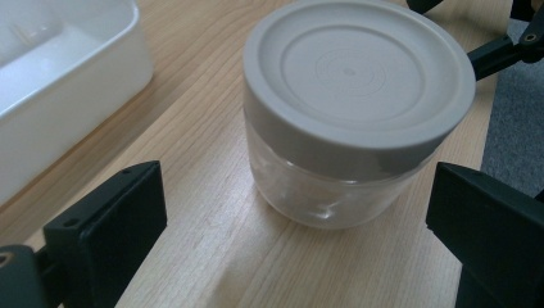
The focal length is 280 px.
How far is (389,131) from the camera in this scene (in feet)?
0.264

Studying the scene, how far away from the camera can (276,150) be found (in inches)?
3.78

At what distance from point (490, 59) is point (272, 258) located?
0.603ft

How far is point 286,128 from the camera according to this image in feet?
0.276

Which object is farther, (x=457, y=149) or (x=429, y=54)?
(x=457, y=149)

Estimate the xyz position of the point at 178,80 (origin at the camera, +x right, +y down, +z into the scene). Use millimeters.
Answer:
(-71, -57, 215)

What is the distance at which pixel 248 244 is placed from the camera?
0.148m

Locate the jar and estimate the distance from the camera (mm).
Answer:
(352, 108), 90 mm

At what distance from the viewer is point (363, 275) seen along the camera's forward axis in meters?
0.140

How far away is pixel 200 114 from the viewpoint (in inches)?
7.73

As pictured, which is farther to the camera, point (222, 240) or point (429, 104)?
point (222, 240)

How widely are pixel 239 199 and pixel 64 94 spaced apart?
4.31 inches

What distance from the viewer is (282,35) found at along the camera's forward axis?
0.351ft

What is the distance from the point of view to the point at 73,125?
0.162 m

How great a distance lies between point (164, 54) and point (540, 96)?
4.549 feet

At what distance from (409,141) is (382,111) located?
0.051ft

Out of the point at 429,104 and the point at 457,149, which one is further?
the point at 457,149

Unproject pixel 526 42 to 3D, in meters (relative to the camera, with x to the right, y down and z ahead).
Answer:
(0.154, -0.066, 0.166)
